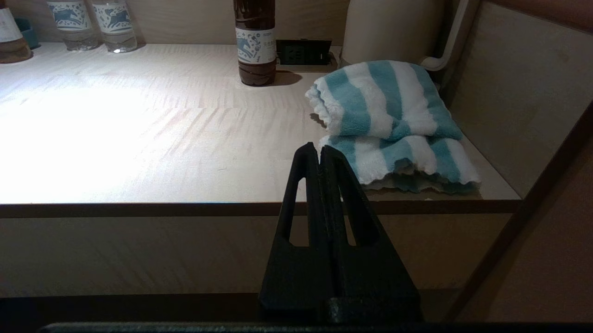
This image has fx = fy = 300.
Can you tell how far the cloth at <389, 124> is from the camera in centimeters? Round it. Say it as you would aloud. Thirty-two centimetres
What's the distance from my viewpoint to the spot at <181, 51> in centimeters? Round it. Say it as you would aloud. Sixty-five centimetres
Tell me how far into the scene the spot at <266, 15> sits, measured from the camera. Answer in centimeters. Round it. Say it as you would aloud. Forty-five centimetres
